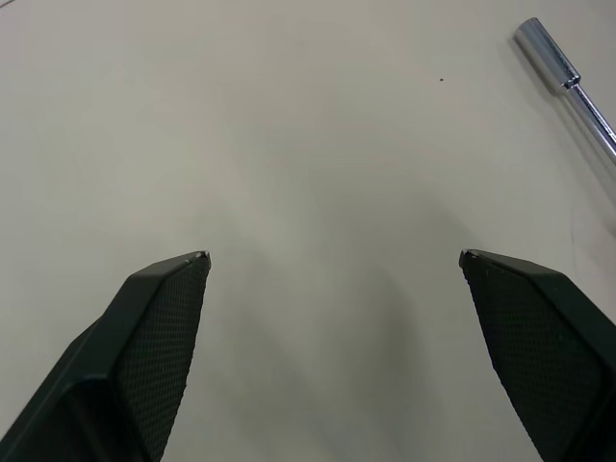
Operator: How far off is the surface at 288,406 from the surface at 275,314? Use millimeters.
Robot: about 30 mm
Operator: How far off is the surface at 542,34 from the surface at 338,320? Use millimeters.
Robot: about 146 mm
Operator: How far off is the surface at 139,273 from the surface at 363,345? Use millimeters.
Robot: about 81 mm
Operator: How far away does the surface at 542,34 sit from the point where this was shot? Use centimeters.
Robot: about 16 cm
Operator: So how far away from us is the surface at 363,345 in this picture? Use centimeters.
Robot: about 13 cm
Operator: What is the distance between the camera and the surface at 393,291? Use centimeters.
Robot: about 13 cm
